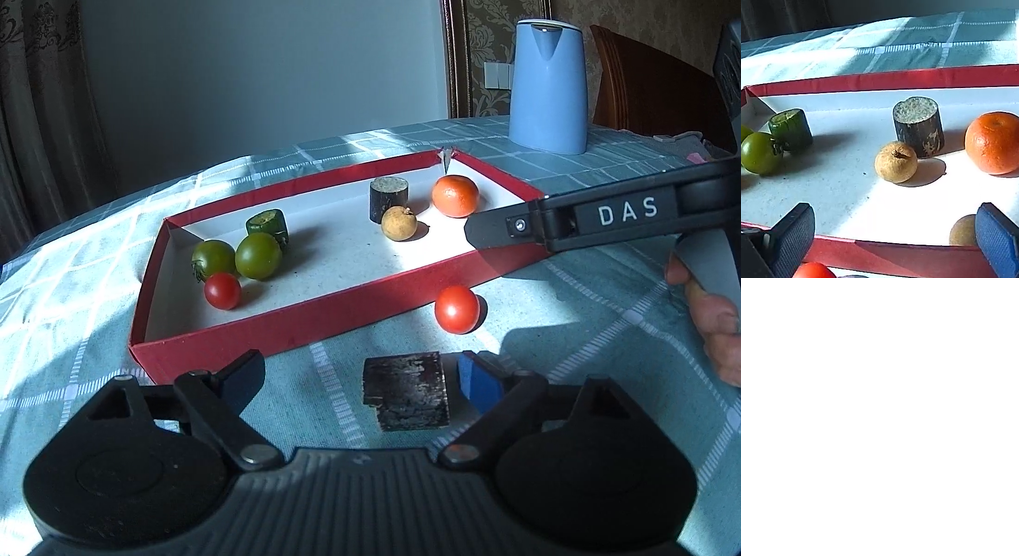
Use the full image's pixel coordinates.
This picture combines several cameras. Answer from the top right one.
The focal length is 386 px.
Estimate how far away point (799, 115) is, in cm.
30.7
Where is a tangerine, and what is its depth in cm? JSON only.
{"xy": [998, 143], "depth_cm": 23.2}
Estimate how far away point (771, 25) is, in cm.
124.9
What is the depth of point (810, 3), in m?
1.363
